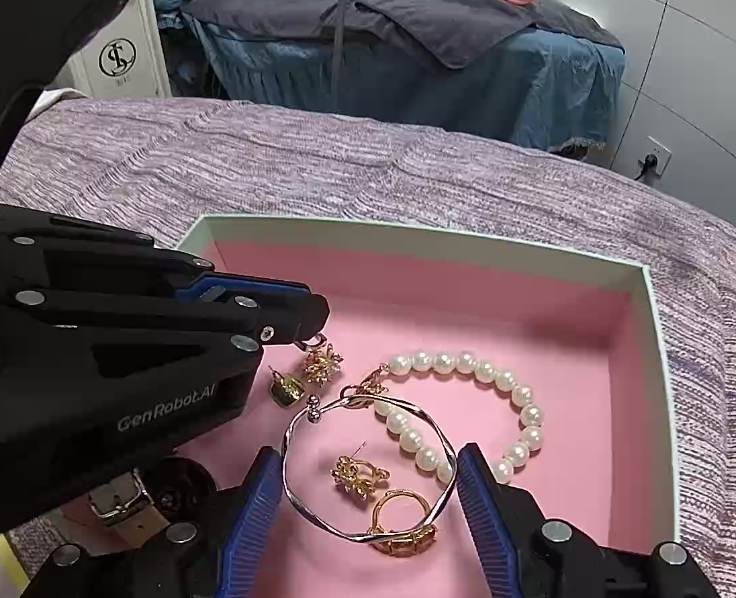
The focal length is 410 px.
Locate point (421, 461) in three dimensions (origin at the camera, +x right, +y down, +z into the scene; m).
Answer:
(0.020, 0.059, 0.141)

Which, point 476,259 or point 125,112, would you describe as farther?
point 125,112

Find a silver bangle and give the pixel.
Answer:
(299, 426)

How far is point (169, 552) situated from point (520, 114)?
78.9cm

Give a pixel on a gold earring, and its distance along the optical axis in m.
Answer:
[322,363], 0.171 m

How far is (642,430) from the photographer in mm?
113

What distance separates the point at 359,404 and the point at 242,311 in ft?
0.24

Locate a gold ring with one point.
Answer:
[403,540]

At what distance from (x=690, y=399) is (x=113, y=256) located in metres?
0.23

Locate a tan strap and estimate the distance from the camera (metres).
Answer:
[131,506], 0.091 metres

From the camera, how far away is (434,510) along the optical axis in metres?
0.13

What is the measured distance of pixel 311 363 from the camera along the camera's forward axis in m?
0.17

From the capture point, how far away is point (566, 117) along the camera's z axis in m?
0.72

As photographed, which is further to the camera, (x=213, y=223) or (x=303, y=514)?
(x=213, y=223)

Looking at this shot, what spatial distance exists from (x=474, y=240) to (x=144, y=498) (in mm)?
144

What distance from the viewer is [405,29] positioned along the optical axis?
24.04 inches

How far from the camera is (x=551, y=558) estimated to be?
62 millimetres

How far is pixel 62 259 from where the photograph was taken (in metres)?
0.09

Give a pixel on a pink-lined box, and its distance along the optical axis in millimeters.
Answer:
(658,365), 110 millimeters

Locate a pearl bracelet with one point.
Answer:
[467,362]

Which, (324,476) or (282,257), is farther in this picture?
(282,257)

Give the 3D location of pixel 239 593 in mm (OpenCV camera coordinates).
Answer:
(-26, 57, 63)

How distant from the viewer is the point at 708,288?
186 mm
